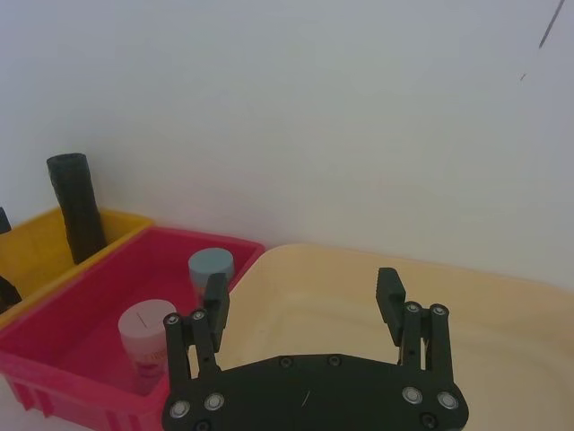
Query: Please report the distance between the lens and point column 4, row 298.
A) 82 millimetres
B) 142 millimetres
C) 244 millimetres
D) 419 millimetres
Result: D
Query: How far off is point column 188, row 176 from whoever took this picture?
A) 469 millimetres
B) 971 millimetres
Result: A
Query: Where along the depth axis is point column 516, row 383, counting from the camera?
A) 86 millimetres
B) 169 millimetres
C) 331 millimetres
D) 44 millimetres
Result: C
